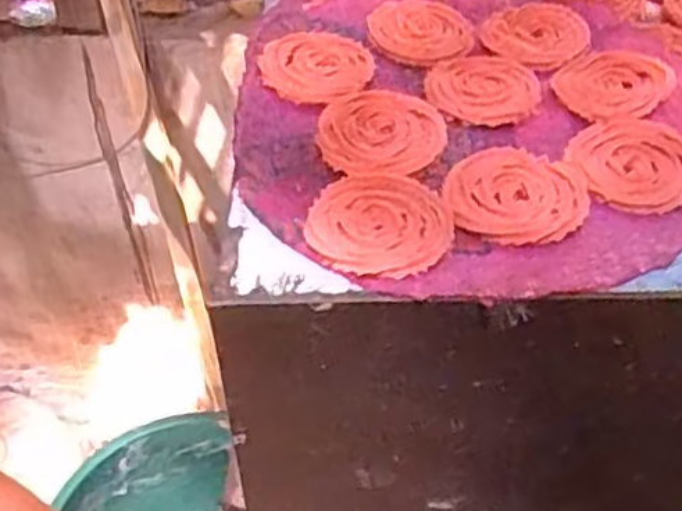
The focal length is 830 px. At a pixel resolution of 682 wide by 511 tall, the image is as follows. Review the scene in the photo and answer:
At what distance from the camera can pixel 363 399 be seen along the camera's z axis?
0.512 metres

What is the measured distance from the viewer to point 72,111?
1233 millimetres

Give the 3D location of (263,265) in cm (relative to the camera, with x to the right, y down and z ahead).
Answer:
(-4.4, 0.6, 47.5)

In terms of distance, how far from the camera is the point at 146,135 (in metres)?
1.211

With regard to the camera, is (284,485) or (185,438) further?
(185,438)

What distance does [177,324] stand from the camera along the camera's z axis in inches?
59.96

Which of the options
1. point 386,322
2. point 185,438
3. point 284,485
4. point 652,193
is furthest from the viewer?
point 185,438

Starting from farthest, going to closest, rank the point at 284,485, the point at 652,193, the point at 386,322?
the point at 284,485, the point at 652,193, the point at 386,322

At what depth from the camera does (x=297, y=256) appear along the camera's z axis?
0.480 meters

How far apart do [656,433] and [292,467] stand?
0.238 meters

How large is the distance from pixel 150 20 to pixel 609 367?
924mm

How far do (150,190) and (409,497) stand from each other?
0.841m

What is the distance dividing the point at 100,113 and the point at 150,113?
78mm

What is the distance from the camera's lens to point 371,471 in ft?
1.844

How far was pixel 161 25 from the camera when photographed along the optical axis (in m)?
1.196

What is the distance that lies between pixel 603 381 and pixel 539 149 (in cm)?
15.3

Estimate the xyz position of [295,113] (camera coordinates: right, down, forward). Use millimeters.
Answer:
(-32, -100, 583)

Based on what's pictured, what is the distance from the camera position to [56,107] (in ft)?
4.038

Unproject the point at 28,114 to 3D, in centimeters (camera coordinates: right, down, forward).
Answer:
(-45.9, -20.7, 124.0)

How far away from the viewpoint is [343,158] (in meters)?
0.534

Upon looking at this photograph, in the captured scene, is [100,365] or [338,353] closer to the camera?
[338,353]

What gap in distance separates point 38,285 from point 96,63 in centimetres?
47.8

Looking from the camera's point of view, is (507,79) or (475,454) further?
(507,79)
